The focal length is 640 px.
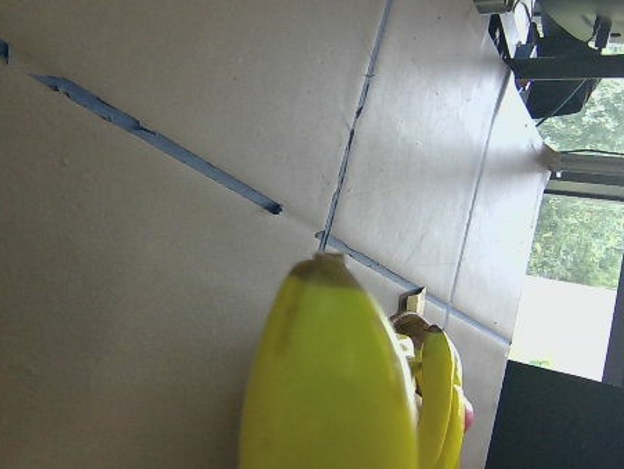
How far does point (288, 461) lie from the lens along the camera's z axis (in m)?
0.12

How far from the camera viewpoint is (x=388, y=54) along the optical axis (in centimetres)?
70.3

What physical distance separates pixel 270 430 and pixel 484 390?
115.8cm

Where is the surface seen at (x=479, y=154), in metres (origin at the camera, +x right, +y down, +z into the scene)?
(0.256, -0.124, 1.004)

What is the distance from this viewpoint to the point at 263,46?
1.696 feet

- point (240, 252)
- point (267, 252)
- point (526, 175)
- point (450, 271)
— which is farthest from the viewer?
point (526, 175)

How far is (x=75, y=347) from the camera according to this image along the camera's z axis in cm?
40.3

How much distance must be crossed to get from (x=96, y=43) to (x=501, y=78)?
0.81 m

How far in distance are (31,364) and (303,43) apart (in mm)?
348

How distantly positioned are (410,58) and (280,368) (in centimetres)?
66.3

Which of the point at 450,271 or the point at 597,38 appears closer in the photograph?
the point at 450,271

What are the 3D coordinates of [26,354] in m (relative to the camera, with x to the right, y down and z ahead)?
(-0.168, 0.071, 0.372)

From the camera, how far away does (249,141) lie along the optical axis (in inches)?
20.47

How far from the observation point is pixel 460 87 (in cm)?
89.7

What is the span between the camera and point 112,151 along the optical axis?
403 mm

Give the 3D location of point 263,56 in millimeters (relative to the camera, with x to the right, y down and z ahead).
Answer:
(-39, -146, 519)

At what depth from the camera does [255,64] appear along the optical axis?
0.51 metres

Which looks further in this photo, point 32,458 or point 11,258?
point 32,458

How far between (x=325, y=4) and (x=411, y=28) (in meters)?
0.19

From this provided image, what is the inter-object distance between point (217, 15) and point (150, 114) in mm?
98

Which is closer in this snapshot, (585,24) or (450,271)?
(450,271)

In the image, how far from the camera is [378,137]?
0.71 meters

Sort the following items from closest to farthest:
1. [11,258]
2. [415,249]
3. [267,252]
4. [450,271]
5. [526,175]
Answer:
1. [11,258]
2. [267,252]
3. [415,249]
4. [450,271]
5. [526,175]
